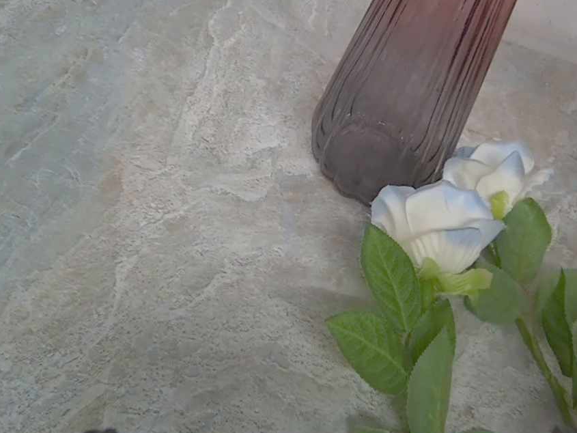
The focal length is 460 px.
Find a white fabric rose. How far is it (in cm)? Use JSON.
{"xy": [438, 222], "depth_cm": 26.4}
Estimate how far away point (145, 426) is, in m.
0.212
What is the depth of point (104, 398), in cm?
21.4
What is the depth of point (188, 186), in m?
0.293
